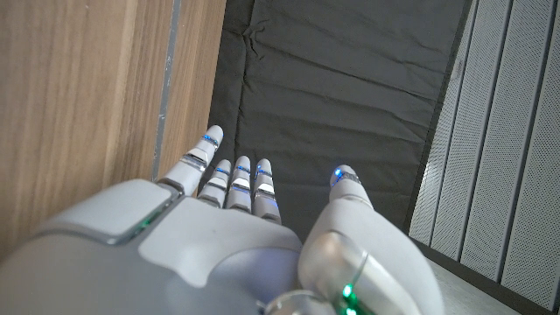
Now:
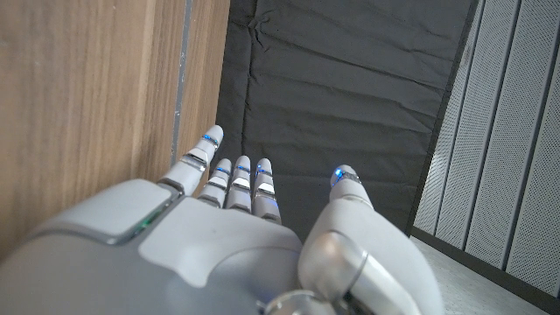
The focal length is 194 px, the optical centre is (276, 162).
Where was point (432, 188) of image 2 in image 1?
[426, 197]
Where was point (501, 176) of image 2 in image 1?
[494, 187]
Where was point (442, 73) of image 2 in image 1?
[434, 84]
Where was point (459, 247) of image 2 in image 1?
[455, 258]
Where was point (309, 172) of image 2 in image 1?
[302, 180]
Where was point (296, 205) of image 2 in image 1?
[289, 213]
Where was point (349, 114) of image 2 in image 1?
[343, 122]
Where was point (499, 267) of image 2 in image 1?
[494, 279]
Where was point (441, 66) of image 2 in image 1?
[433, 78]
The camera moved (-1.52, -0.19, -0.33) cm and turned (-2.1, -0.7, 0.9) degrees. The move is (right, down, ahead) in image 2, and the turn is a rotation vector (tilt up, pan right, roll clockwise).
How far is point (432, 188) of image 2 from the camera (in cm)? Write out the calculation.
Match in image 1: (426, 197)
Lens distortion: small
Without the rotation = (426, 197) rotated by (2.1, 0.7, -0.9) degrees = (429, 188)
Parallax in x = 429 − 432 = -3 px, too small to triangulate
Estimated depth ≈ 148.7 cm
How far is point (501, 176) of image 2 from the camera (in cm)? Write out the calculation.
Match in image 1: (494, 187)
Lens distortion: small
Without the rotation = (494, 187) rotated by (2.1, 0.7, -0.9) degrees = (499, 177)
Parallax in x = 499 − 501 = -2 px, too small to triangulate
Estimated depth ≈ 112.6 cm
